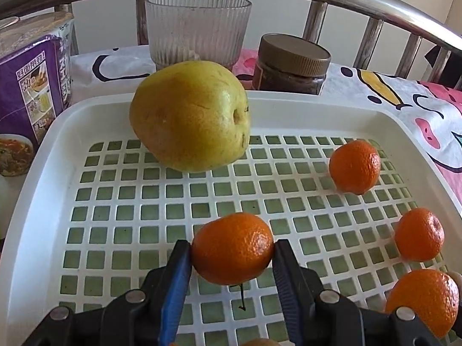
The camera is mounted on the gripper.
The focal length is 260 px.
Confirm or deny: the yellow pear is wider than 0.16 m. Yes or no?
No.
Checking: how far is the brown-lidded jar from my camera right now, in metres?
About 0.209 m.
